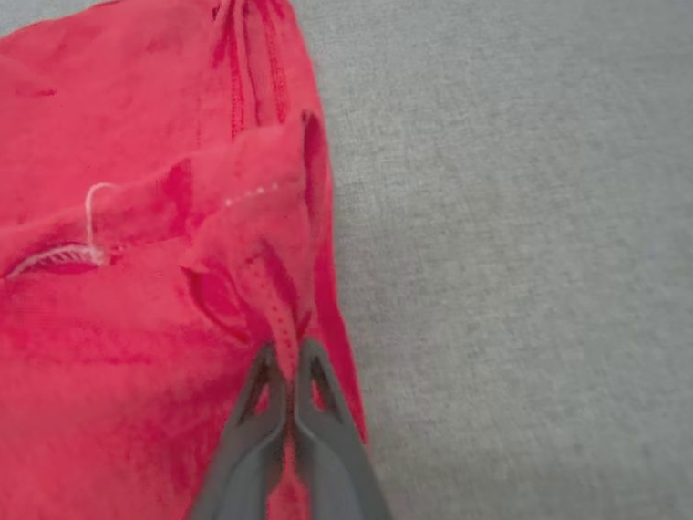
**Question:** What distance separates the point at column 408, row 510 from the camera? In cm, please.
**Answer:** 12.2 centimeters

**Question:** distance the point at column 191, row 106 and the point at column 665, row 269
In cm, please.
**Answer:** 17.3 centimeters

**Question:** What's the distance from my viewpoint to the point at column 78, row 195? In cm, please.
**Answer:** 15.5 centimeters

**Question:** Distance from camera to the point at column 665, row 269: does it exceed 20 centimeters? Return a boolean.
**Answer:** false

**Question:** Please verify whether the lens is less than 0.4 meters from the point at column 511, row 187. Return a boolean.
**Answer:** true

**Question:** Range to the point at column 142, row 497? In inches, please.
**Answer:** 4.6 inches

